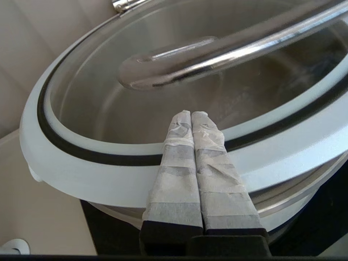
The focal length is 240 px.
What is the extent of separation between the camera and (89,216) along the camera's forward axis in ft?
1.014

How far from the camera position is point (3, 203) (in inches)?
13.94

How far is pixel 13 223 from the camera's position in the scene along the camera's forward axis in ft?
1.084

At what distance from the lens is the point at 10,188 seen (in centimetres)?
36.8

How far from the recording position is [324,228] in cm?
24.4

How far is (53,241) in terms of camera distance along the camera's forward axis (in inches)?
11.88

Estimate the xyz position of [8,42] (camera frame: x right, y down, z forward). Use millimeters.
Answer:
(-232, -123, 324)

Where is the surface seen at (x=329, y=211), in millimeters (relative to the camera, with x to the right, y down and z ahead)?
(167, 87, 252)

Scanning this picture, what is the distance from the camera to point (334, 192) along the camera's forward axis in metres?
0.261

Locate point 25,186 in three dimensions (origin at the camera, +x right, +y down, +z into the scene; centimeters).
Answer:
(-23.5, 8.8, 36.3)

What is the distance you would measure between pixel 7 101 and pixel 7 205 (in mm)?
167

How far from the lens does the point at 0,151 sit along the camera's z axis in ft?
1.294

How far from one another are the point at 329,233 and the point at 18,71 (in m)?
0.460

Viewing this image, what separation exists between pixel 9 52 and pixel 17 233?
257 mm

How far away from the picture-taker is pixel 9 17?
30.6cm

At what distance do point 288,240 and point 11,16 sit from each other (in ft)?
1.420
